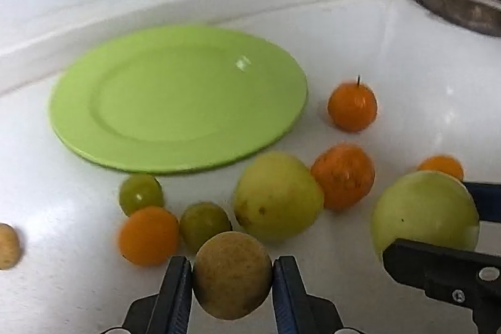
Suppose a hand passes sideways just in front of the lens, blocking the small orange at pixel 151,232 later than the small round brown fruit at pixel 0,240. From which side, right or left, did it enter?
left
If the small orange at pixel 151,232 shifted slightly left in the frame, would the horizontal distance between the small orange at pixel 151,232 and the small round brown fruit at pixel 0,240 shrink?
yes
